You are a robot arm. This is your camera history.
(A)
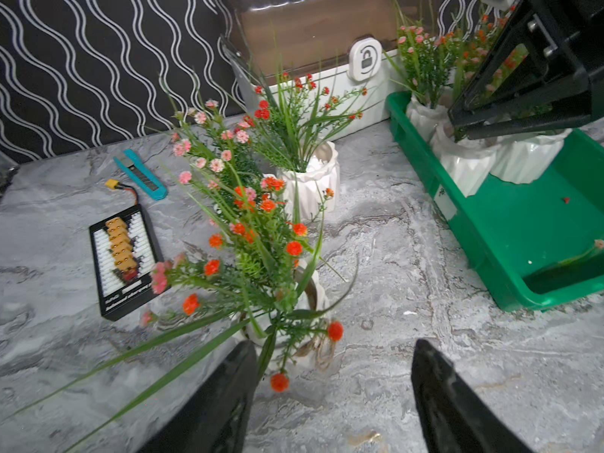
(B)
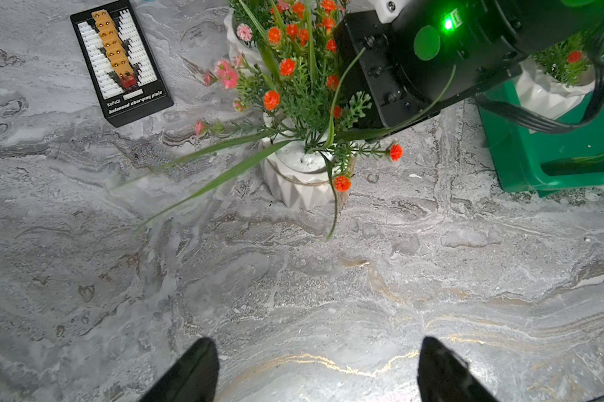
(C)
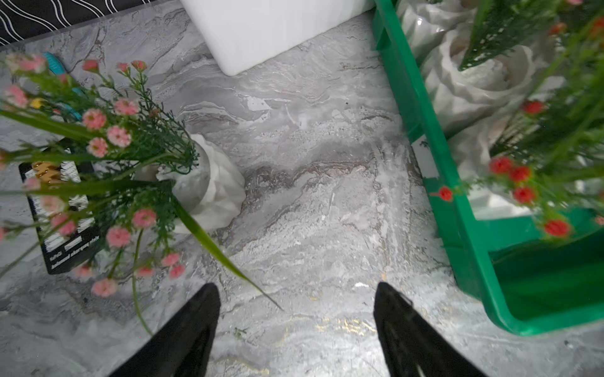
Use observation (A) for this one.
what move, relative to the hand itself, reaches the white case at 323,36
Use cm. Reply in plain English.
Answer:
Estimate: 1.5 cm to the left, 13.2 cm up and 32.0 cm forward.
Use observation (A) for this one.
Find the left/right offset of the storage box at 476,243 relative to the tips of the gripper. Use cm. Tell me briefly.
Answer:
Around 16.6 cm to the right.
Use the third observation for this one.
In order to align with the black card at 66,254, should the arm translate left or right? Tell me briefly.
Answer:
Left, as far as I can tell.
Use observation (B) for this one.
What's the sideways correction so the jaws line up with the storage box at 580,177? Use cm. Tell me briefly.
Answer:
Close to 25.2 cm to the right.
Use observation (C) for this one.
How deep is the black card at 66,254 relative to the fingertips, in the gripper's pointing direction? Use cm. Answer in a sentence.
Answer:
It's 11.0 cm.
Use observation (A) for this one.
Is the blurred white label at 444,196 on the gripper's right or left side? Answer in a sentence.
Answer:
I'm going with right.
